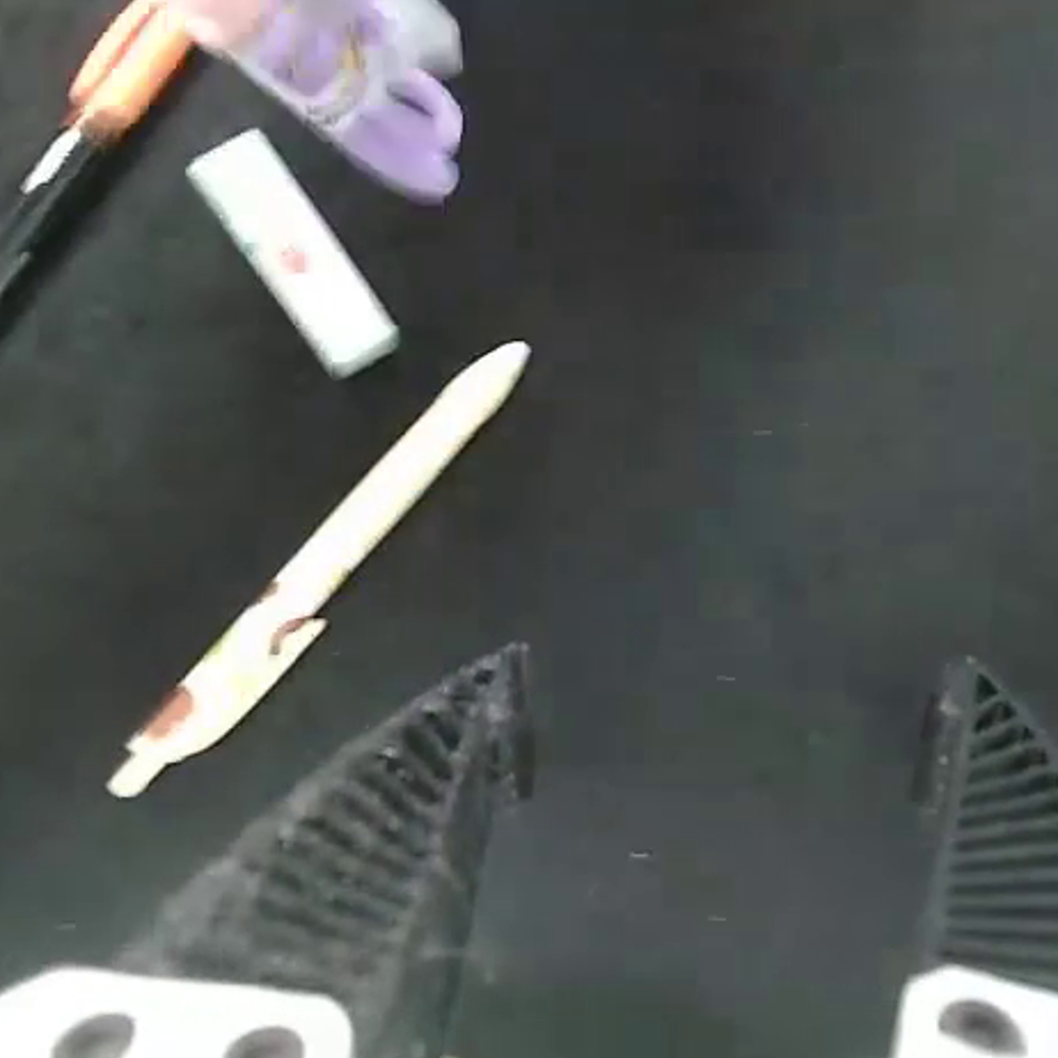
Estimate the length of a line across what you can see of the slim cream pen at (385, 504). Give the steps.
Real size ≈ 14.6 cm
Opposite edges: (126, 796), (527, 346)
Size in the image = √((527 − 126)² + (796 − 346)²) = 603 px
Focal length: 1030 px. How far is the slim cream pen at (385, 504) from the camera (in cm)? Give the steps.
Distance from the camera = focal length × real size ÷ size in the image = 1030 × 14.6 ÷ 603 = 24.9 cm
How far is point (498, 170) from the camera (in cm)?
27.7
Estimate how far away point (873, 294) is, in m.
0.30
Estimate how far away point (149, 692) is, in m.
0.25
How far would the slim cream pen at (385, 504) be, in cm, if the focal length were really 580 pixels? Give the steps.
Distance from the camera = focal length × real size ÷ size in the image = 580 × 14.6 ÷ 603 = 14.0 cm
